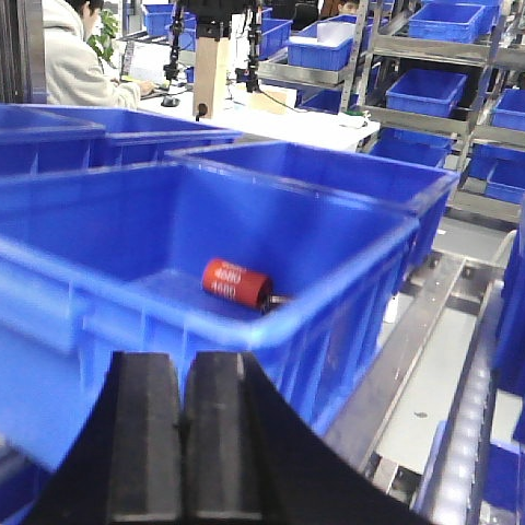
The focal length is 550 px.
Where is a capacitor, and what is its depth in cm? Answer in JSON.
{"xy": [234, 282], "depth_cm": 66.3}
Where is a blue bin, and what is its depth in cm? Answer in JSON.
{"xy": [16, 383], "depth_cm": 36.2}
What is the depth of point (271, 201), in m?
0.67
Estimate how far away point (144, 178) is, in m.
0.67
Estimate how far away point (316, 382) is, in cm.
40.0
